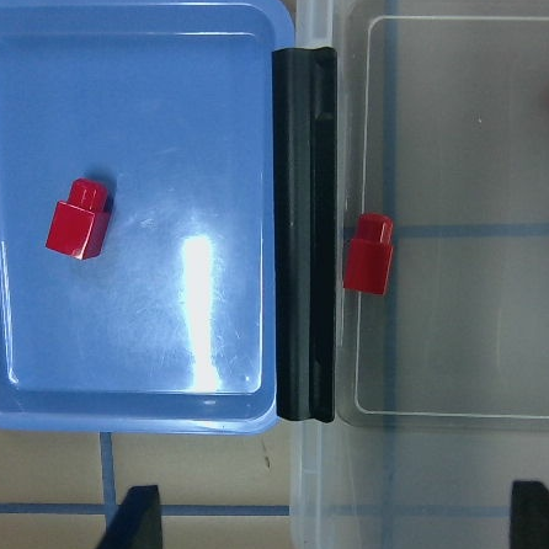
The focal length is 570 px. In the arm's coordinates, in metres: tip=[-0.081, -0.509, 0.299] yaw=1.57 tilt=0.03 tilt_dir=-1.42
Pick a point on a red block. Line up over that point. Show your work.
Red block: pixel (80, 220)
Where the gripper would land: (323, 379)
Gap right in the image: about -0.174 m
Gap up in the image: about 0.081 m
Image right, in the arm's axes = (cos(yaw), sin(yaw)) = (cos(1.57), sin(1.57)) = (0.001, 1.000)
Image up, in the arm's axes = (-sin(yaw), cos(yaw)) = (-1.000, 0.001)
Move = gap right * image right + gap up * image up = -0.174 * (0.001, 1.000) + 0.081 * (-1.000, 0.001) = (-0.081, -0.174) m
Goal = tip + move = (-0.081, -0.509) + (-0.081, -0.174) = (-0.162, -0.683) m
Length of the move = sqrt((-0.081)^2 + (-0.174)^2) = 0.192 m
Lined up before the move (within 0.02 m)? 0.192 >= 0.02, so no
